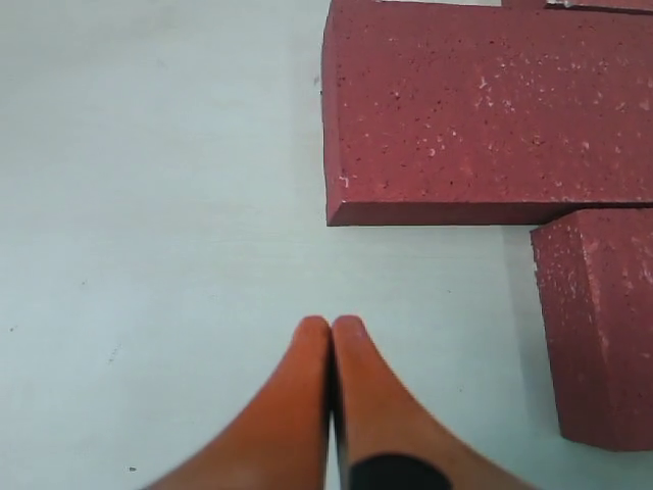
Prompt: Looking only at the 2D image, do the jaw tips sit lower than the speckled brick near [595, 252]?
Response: Yes.

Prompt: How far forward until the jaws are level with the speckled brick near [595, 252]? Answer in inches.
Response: About 5.5 in along the axis.

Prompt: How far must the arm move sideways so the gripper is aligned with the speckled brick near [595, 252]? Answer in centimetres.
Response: 13.8 cm to the right or so.

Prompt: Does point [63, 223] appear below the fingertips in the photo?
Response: No.

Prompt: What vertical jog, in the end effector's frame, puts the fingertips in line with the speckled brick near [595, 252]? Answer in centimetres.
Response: It's 3.5 cm down in the gripper's frame.

